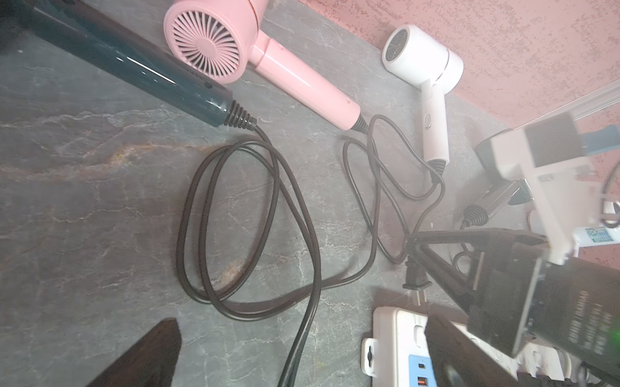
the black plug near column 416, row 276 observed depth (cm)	27.0
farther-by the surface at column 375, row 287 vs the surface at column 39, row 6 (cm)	12.0
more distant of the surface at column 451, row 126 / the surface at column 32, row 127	surface at column 451, row 126
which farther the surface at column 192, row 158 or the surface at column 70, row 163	surface at column 192, row 158
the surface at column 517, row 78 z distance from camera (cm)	52.8
